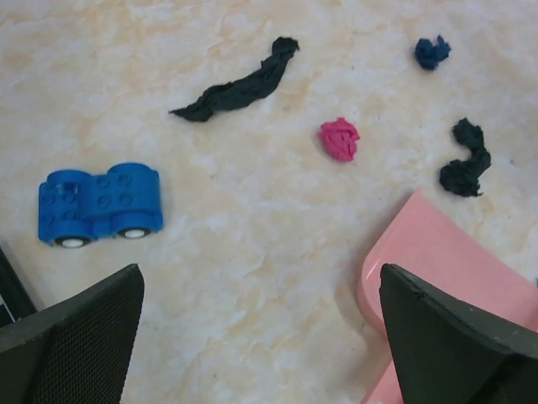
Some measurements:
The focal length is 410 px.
Once the picture is given a quarter turn to the right, is the pink dustpan positioned lower or higher than the blue toy car?
lower
From the camera's view, can you rule out the pink dustpan being to the right of the blue toy car?
no
